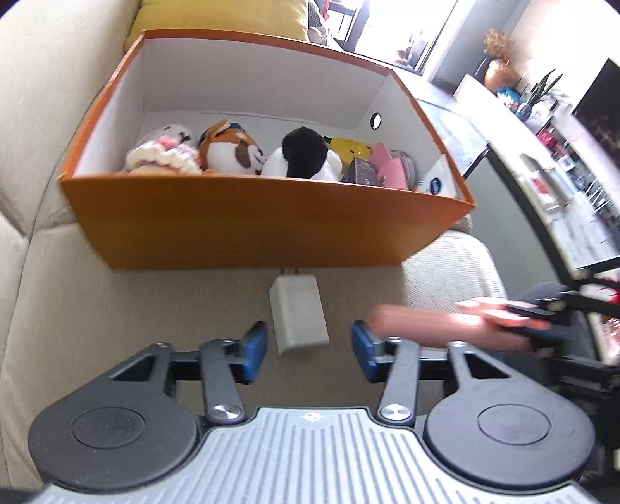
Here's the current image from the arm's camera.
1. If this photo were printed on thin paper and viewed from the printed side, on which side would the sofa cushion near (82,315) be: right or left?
left
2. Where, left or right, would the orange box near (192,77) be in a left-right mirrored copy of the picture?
right
